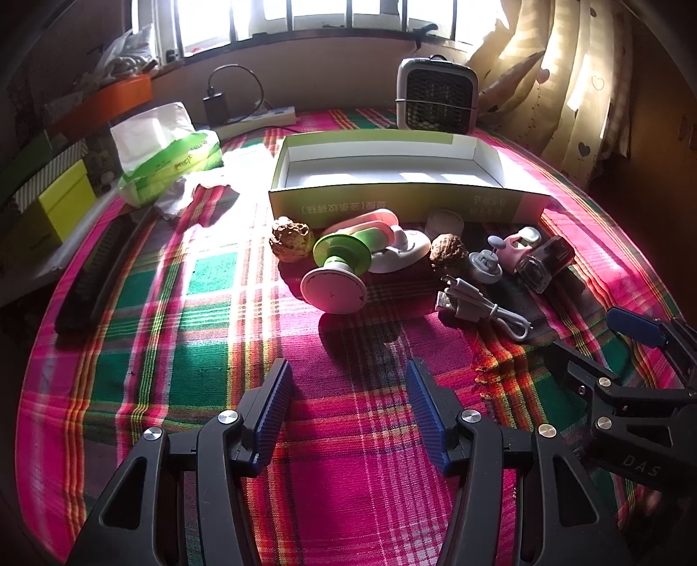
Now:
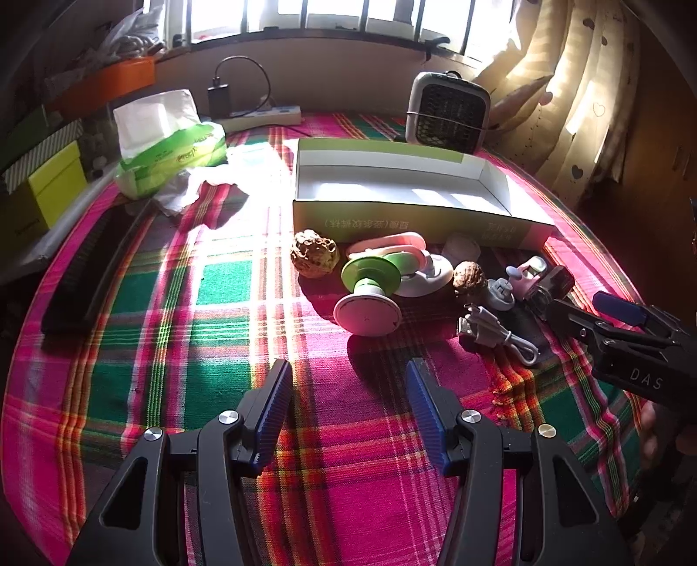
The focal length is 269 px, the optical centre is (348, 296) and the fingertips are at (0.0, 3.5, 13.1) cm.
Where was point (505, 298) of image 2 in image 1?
[490, 270]
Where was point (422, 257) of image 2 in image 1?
[390, 232]
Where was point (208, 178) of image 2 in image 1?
[201, 181]
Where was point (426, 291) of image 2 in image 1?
[399, 266]
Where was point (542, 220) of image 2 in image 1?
[536, 191]
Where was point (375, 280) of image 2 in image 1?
[342, 257]
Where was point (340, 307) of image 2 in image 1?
[305, 284]
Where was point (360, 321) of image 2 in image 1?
[327, 297]
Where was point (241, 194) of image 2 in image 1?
[233, 193]
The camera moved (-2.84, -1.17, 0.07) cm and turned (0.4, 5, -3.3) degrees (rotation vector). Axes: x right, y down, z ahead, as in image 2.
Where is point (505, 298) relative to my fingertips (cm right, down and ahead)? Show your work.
In image 1: (490, 270)
Lens distortion: too large to triangulate
Depth ≈ 15.4 cm
Right of the camera ≈ 10.3 cm
Down from the camera ≈ 0.1 cm
Offset = (right, down, depth) - fingertips = (10.3, 0.1, 15.4) - (0.0, 3.5, 13.1) = (10.3, -3.4, 2.3) cm
Is that point where the fingertips would close? no
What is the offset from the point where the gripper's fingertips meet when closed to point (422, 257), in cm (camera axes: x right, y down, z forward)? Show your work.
In image 1: (390, 232)
Lens distortion: small
With the camera's turn undone = (390, 232) rotated by (-0.4, -5, 3.3) degrees = (370, 236)
Shift in x = 370 - 422 = -52 px
Pixels from centre = 370 - 348 = 22 px
Depth = (focal length × move right - pixels from centre × move ahead) / shift = (269 × (-2.84) - 22 × 0.07) / (-52) = (-763.96 - 1.54) / (-52) = -765.5 / (-52) = 14.7 cm
Right of the camera ≈ 4.2 cm
Down from the camera ≈ -2.2 cm
Offset = (right, down, depth) - fingertips = (4.2, -2.2, 14.7) - (0.0, 3.5, 13.1) = (4.2, -5.7, 1.6) cm
Is that point where the fingertips would close? no
